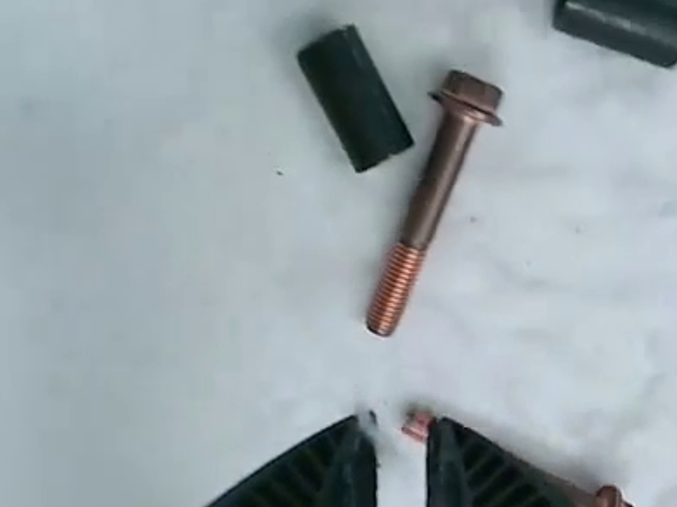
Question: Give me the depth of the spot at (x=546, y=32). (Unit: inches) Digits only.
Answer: 8.2

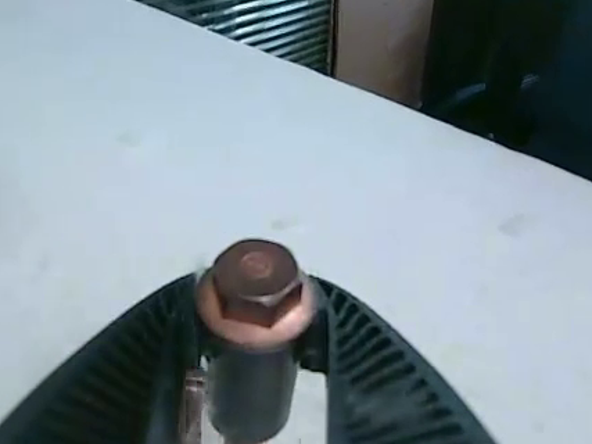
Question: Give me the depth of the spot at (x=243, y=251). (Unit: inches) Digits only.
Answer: 4.7

